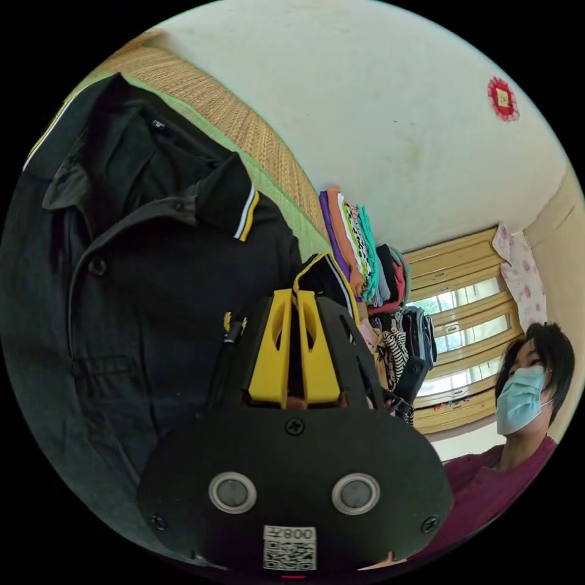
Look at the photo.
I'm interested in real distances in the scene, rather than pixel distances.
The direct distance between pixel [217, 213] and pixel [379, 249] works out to 1.518 m.
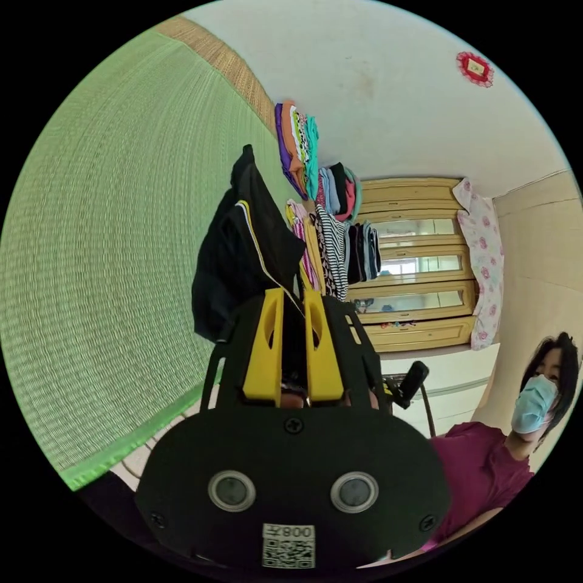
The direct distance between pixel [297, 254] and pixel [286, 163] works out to 0.506 m.
